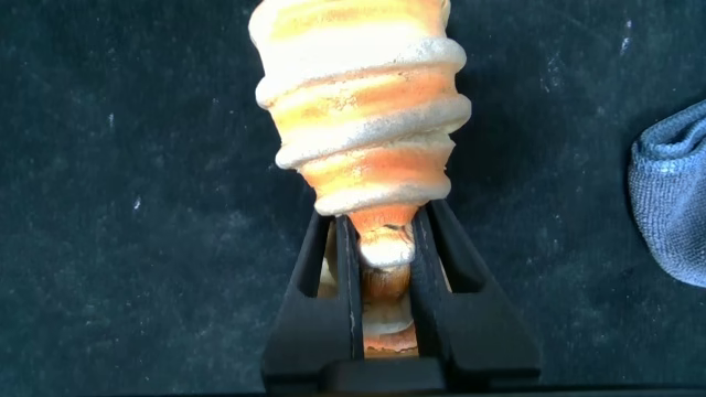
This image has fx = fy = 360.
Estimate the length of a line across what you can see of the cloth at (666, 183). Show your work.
Physical span ~ 6.2 cm
Endpoints: (666, 118), (666, 271)
Span in pixels = 271 - 118 = 153 px
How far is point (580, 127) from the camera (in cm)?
13.0
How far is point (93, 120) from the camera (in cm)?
11.1
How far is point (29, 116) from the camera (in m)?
0.11
